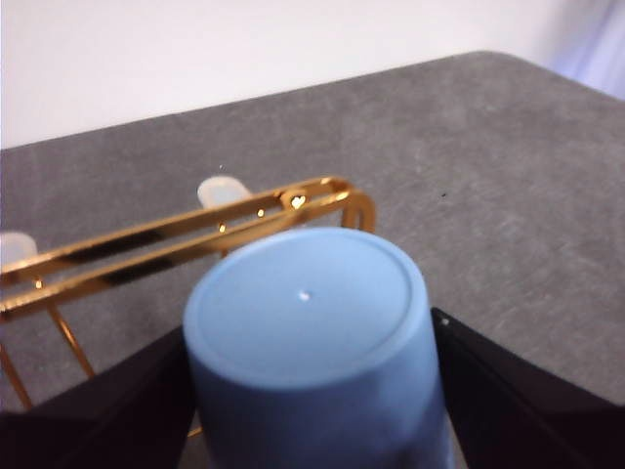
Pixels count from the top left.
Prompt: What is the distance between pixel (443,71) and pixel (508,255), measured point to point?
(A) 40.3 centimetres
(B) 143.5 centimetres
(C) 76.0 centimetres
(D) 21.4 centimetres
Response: A

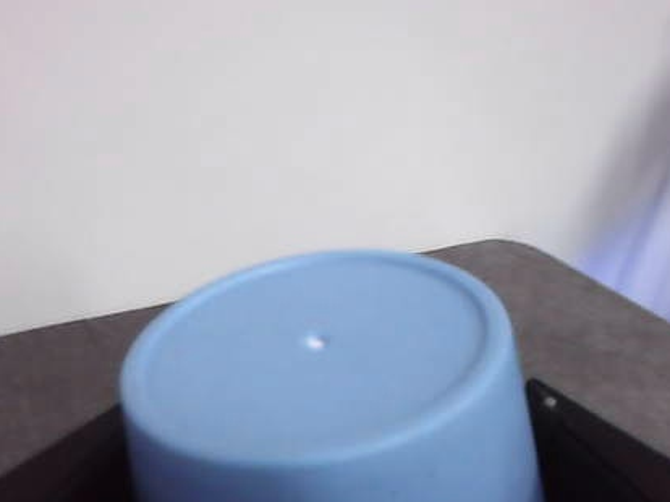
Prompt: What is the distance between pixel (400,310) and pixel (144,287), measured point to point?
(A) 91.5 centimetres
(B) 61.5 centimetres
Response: B

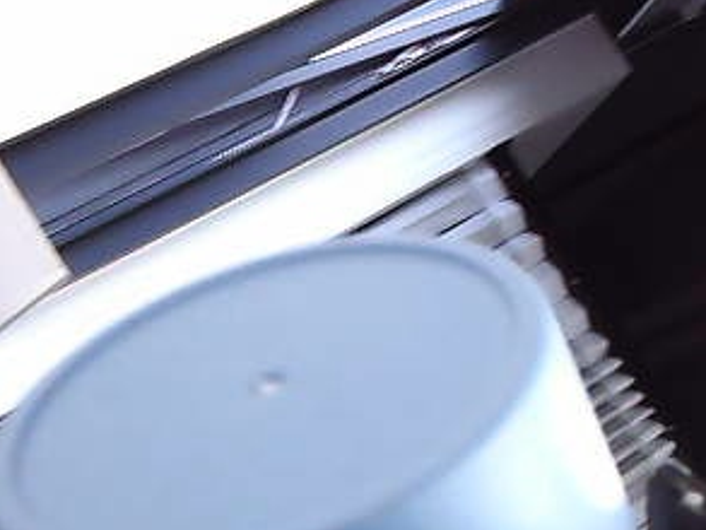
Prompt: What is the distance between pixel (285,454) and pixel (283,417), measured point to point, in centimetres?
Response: 0.5 centimetres.

